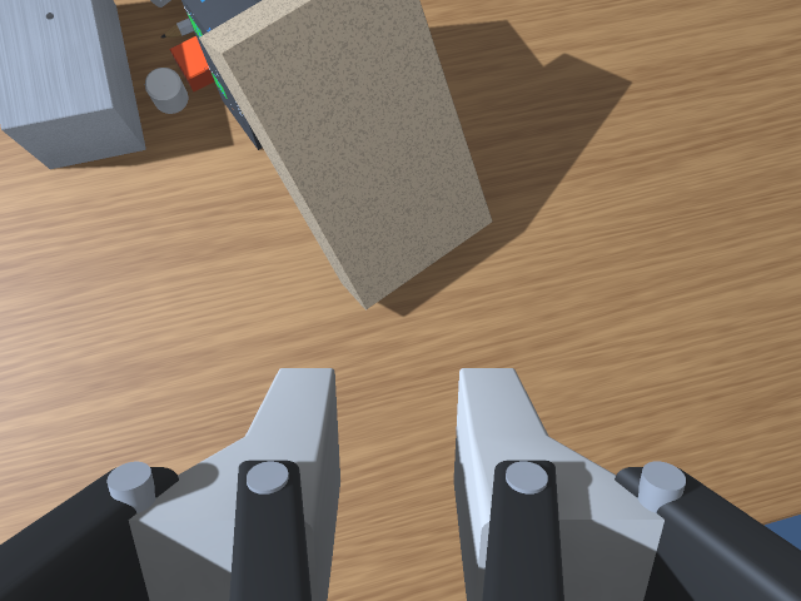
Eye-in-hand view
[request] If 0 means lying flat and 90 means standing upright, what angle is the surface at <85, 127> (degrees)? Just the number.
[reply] 90
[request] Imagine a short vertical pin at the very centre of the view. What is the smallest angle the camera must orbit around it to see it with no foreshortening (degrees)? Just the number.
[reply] 79
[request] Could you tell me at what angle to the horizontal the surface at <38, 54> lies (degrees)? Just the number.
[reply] 0
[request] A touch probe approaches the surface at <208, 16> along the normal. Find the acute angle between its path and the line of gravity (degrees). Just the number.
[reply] 0
